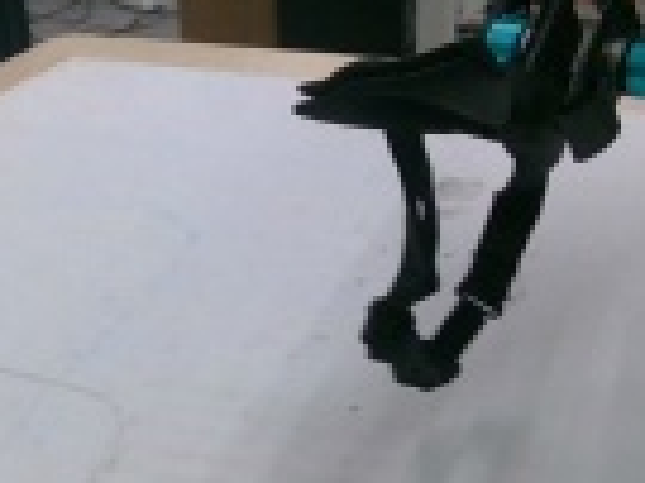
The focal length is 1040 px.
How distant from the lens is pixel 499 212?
0.946 ft

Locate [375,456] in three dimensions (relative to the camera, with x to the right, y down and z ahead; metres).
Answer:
(0.016, 0.067, 0.323)

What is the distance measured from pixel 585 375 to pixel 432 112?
0.524ft

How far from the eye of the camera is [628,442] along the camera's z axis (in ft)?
1.071

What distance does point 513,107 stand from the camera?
247 mm

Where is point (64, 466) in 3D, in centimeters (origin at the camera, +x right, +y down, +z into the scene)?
(-8.1, 7.0, 32.4)

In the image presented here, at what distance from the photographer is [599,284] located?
1.356 feet

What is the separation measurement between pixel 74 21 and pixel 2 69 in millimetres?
2521

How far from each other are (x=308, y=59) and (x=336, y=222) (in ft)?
0.899

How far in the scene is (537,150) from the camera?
258 mm

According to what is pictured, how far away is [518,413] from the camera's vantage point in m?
0.340

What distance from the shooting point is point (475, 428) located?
33.4cm

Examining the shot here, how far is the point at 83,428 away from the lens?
1.114 feet

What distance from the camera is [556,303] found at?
40.0cm

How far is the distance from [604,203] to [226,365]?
8.07 inches

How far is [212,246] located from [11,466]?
0.151m

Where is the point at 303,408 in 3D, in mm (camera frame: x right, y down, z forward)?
(-6, 55, 345)
